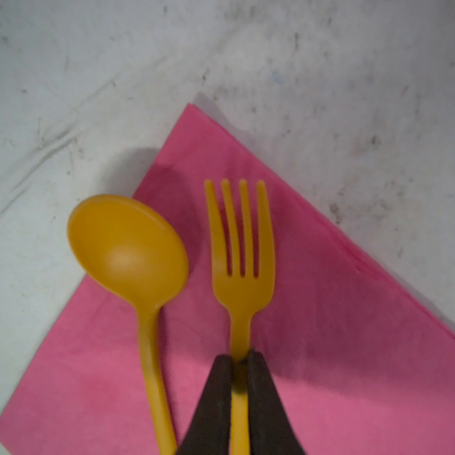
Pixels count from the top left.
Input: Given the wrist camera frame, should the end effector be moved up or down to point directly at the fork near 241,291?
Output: up
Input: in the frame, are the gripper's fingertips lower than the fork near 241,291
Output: yes
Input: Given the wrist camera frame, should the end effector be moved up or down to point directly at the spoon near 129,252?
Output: up
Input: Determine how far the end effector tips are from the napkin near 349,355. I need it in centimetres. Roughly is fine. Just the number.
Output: 4
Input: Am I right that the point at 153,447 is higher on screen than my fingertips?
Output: no
